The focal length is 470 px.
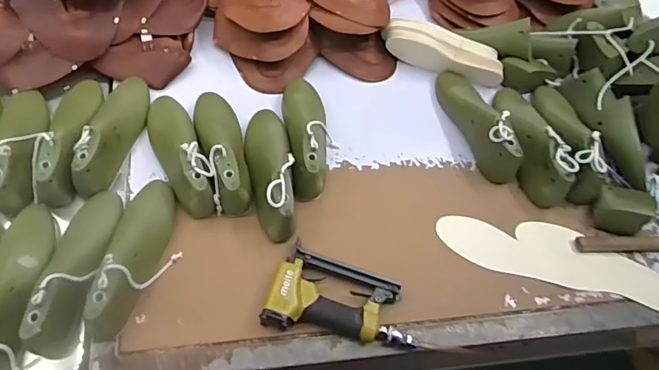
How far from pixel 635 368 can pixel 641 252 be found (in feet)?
2.452

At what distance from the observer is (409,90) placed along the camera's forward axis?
3.331ft

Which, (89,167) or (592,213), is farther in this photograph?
(592,213)

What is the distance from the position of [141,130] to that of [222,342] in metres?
0.408

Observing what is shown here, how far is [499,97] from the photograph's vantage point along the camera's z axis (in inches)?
39.96

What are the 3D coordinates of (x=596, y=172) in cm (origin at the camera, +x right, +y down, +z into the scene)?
(43.7, -2.6, 85.0)

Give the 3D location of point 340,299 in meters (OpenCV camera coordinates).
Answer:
(0.011, 0.175, 0.754)

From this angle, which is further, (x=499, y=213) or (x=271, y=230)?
(x=499, y=213)

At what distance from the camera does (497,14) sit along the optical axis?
1.096m

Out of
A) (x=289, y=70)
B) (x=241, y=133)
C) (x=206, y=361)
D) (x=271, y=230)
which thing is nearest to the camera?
(x=206, y=361)

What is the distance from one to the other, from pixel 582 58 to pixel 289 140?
642 millimetres

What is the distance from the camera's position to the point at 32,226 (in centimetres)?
70.9

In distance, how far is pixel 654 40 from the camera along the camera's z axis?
970mm

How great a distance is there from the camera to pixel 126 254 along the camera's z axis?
0.723m

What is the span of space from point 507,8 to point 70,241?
1037 millimetres

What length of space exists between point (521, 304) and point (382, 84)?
49.2cm

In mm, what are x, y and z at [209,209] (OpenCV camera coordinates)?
(-204, 41, 773)

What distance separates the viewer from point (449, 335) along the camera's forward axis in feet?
2.510

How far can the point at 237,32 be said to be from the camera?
932mm

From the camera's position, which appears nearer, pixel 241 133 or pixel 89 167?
pixel 89 167

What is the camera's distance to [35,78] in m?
0.816

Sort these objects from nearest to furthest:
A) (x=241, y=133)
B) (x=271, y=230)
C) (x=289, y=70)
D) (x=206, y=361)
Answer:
(x=206, y=361) → (x=271, y=230) → (x=241, y=133) → (x=289, y=70)

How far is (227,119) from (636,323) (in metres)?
0.735
